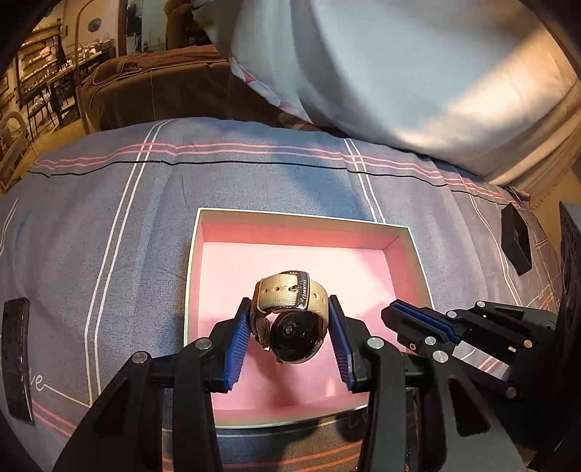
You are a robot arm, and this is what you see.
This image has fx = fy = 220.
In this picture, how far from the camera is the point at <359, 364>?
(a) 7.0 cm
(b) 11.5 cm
a

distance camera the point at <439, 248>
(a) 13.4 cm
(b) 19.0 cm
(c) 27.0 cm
c

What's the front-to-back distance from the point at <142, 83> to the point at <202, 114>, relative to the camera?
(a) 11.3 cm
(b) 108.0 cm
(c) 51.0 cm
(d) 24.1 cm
d

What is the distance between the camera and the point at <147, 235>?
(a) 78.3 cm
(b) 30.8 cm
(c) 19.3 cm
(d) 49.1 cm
c

